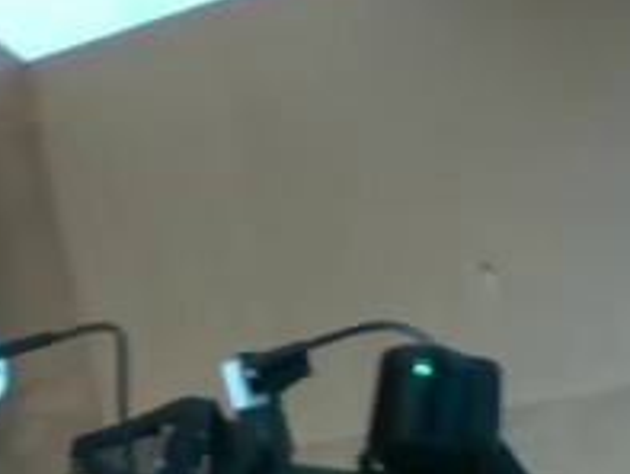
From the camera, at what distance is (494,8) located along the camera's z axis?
94.2cm

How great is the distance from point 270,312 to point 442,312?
0.14 metres

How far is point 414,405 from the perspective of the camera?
57.7 centimetres

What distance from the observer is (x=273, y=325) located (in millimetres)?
942

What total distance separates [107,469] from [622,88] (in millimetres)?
565

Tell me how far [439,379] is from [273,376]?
9.7 cm

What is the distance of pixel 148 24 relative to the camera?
97.0 centimetres

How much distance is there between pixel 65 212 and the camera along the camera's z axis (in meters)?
0.96

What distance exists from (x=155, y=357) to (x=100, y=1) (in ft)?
1.04

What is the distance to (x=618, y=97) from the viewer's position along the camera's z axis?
92.8cm

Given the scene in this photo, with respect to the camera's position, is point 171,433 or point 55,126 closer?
point 171,433

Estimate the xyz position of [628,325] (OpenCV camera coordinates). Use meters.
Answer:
(0.244, 0.074, 0.918)

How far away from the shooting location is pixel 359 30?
37.43 inches

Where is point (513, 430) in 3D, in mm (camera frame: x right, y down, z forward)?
(159, 163, 919)

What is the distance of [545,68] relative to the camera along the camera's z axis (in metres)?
0.94

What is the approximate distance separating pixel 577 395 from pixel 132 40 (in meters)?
0.49

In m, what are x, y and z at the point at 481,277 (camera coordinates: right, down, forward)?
(0.132, 0.036, 0.930)

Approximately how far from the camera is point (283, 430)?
24.47 inches

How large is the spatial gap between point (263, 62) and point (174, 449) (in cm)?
49.1
